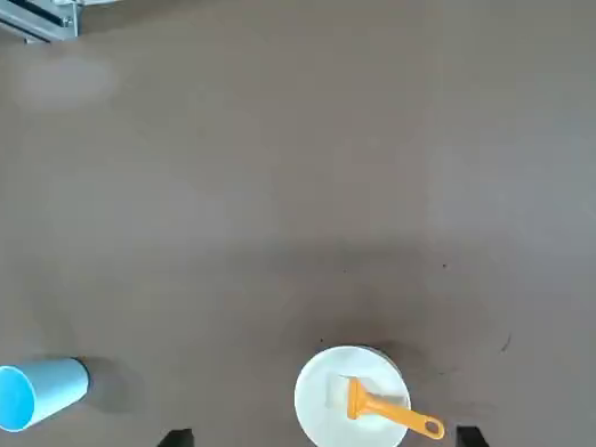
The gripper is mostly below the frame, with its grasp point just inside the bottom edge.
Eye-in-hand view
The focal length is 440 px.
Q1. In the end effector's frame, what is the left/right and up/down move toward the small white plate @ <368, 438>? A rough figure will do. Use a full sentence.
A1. To face the small white plate @ <368, 438> head-on, the hand should translate 23mm right and 149mm down.

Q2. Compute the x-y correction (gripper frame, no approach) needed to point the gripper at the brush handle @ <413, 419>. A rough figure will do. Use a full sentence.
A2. To center the brush handle @ <413, 419> on the tool axis, the gripper moves 65mm right and 112mm down.

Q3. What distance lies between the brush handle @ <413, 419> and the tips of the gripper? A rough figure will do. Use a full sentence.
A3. Measured from the fingertips, the brush handle @ <413, 419> is 283mm away.

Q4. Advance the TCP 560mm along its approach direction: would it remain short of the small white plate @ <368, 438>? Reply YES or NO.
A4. NO

